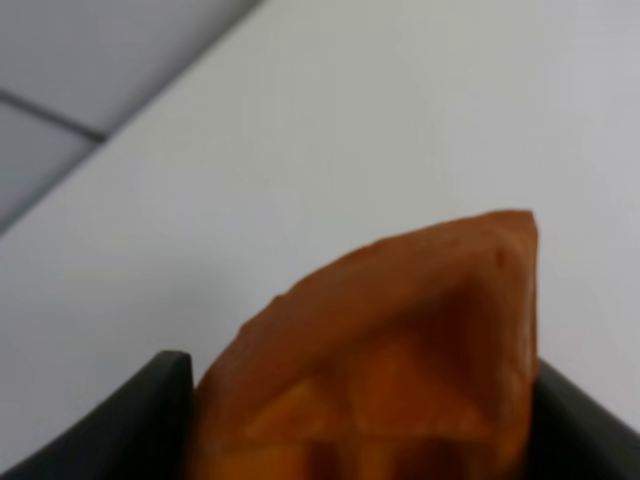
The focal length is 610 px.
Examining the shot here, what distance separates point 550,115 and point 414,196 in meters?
0.06

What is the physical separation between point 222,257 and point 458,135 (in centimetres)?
10.1

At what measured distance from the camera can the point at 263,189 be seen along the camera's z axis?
23.5 cm

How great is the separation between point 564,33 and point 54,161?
199mm

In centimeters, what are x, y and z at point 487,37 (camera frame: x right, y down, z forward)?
(6.1, -7.2, 22.1)

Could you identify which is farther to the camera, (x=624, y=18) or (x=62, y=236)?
(x=62, y=236)

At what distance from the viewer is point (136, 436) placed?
3.31 inches

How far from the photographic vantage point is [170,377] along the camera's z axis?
0.10 m

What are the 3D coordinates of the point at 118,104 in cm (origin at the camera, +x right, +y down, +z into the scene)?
(-7.9, -5.2, 24.1)

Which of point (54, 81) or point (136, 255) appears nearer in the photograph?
point (54, 81)

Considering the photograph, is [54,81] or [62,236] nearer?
[54,81]

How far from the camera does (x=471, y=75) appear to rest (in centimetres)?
22.2

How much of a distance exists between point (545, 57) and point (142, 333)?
0.601 feet

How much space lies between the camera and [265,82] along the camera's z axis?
0.24 metres

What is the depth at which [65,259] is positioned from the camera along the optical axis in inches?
9.83

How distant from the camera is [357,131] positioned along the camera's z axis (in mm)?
229

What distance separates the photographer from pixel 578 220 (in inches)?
8.40

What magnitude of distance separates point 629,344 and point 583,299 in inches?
0.82

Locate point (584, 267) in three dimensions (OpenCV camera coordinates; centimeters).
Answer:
(9.2, 1.1, 21.2)

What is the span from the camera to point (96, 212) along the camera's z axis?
0.25 meters

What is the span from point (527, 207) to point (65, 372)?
190mm
